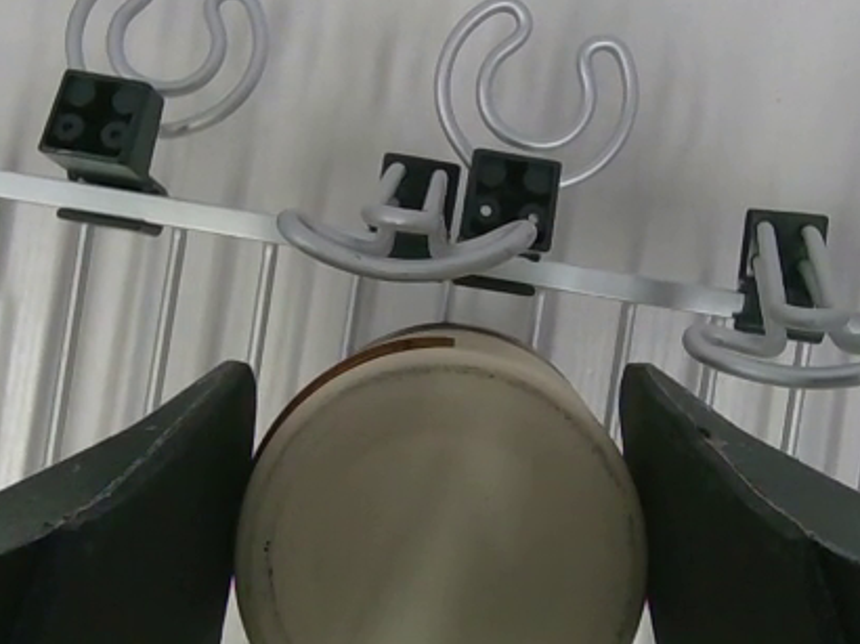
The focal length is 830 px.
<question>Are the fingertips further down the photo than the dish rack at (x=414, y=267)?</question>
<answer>Yes.</answer>
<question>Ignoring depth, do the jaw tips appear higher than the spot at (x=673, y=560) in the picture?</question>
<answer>Yes.</answer>
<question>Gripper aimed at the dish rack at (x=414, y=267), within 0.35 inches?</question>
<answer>No.</answer>
